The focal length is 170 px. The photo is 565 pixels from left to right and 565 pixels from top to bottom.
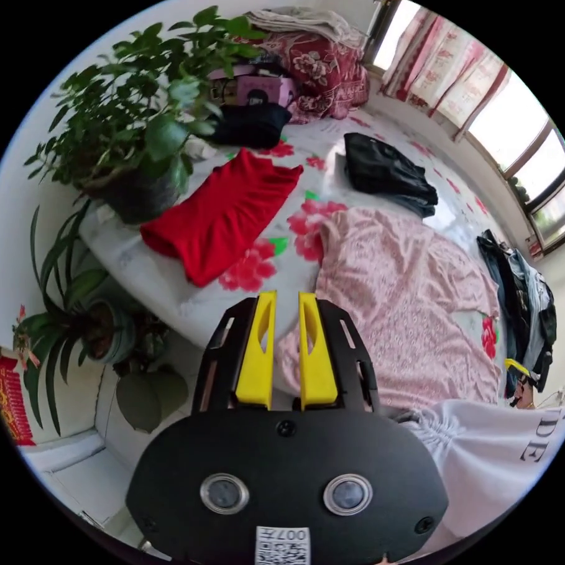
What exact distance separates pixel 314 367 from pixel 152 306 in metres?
0.318

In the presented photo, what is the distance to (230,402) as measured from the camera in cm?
5.6

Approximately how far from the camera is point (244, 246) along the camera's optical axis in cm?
30.6

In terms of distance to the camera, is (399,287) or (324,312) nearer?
(324,312)

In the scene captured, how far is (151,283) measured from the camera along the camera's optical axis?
10.53 inches

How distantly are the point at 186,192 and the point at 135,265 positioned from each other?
0.194 meters

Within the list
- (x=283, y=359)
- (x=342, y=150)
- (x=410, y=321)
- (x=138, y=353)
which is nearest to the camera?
(x=283, y=359)

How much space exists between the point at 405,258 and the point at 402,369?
0.252 meters

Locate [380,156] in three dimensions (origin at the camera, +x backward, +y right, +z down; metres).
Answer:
(-0.400, 0.291, -0.386)

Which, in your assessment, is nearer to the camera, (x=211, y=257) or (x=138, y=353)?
(x=211, y=257)

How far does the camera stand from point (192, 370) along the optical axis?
878 mm

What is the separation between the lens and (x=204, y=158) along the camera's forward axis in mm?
389

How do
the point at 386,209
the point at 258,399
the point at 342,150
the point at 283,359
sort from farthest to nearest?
the point at 342,150, the point at 386,209, the point at 283,359, the point at 258,399

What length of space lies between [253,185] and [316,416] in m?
0.400

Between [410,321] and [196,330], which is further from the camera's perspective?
[410,321]

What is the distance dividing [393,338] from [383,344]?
1.12 inches

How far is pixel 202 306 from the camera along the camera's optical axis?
0.871ft

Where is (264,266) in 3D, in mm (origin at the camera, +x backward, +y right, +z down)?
(-306, -32, -28)

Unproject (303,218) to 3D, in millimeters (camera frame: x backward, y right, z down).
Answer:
(-355, 44, -136)

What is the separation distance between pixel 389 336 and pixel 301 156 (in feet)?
1.719

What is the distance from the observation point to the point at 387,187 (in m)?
0.399

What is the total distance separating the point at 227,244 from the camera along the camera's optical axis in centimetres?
29.0

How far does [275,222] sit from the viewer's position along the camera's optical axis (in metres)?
0.344
